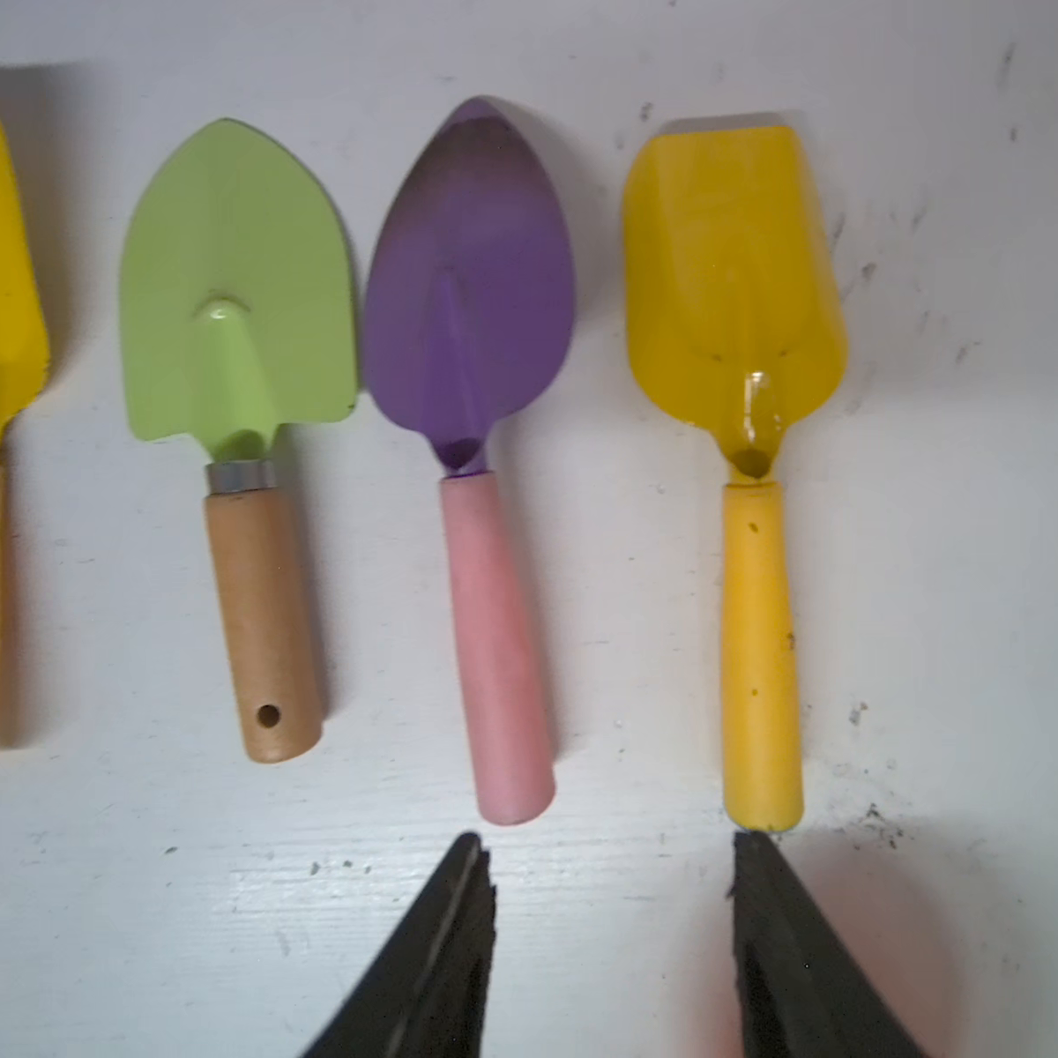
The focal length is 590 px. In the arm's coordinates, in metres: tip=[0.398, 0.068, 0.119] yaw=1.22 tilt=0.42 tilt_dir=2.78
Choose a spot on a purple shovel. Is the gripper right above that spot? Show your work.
Purple shovel: pixel (471, 277)
Spot straight below the gripper: (604, 671)
Error right in the image ≈ -0.039 m
Error up in the image ≈ 0.113 m
Image right, in the arm's axes = (cos(yaw), sin(yaw)) = (cos(1.22), sin(1.22)) = (0.344, 0.939)
Image up, in the arm's axes = (-sin(yaw), cos(yaw)) = (-0.939, 0.344)
Move = error right × image right + error up × image up = -0.039 × (0.344, 0.939) + 0.113 × (-0.939, 0.344) = (-0.120, 0.002) m
New position = tip + move = (0.398, 0.068) + (-0.120, 0.002) = (0.278, 0.070) m
Length of the move = √((-0.120)² + 0.002²) = 0.120 m
Lined up (within 0.02 m)? 0.120 ≥ 0.02, so no
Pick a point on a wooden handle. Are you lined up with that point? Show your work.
Wooden handle: pixel (253, 541)
Spot straight below the gripper: (604, 671)
Error right in the image ≈ -0.106 m
Error up in the image ≈ 0.042 m
Image right, in the arm's axes = (cos(yaw), sin(yaw)) = (cos(1.22), sin(1.22)) = (0.344, 0.939)
Image up, in the arm's axes = (-sin(yaw), cos(yaw)) = (-0.939, 0.344)
Move = error right × image right + error up × image up = -0.106 × (0.344, 0.939) + 0.042 × (-0.939, 0.344) = (-0.076, -0.085) m
New position = tip + move = (0.398, 0.068) + (-0.076, -0.085) = (0.322, -0.017) m
Length of the move = √((-0.076)² + (-0.085)²) = 0.114 m
Lined up (within 0.02 m)? 0.114 ≥ 0.02, so no
